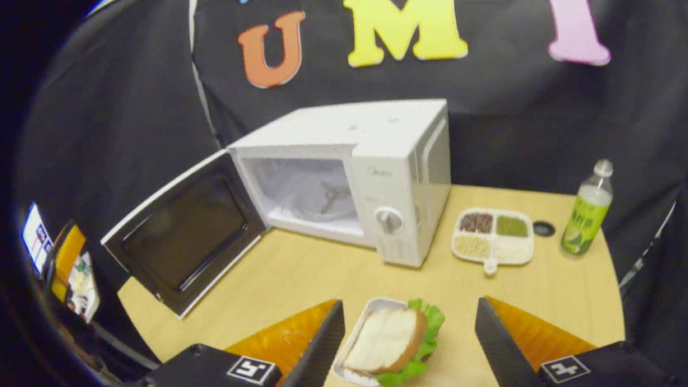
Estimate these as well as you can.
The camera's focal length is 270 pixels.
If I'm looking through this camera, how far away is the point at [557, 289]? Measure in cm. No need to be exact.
31 cm.

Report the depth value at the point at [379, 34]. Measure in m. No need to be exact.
0.59 m.

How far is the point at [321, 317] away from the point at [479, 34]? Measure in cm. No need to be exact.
71 cm.

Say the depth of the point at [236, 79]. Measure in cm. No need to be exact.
89 cm.

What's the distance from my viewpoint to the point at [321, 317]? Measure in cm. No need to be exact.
12 cm.

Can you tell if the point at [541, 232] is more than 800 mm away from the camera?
No.

